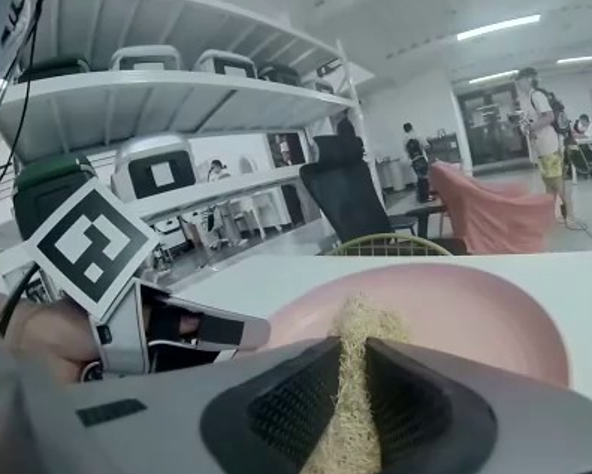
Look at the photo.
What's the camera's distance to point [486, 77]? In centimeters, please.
310.0 cm
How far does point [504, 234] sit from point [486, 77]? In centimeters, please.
503.0 cm
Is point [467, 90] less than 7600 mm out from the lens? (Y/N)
Y
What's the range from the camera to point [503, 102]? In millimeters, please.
3157 mm
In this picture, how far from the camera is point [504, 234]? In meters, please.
0.909 m
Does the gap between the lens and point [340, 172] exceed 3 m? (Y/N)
N
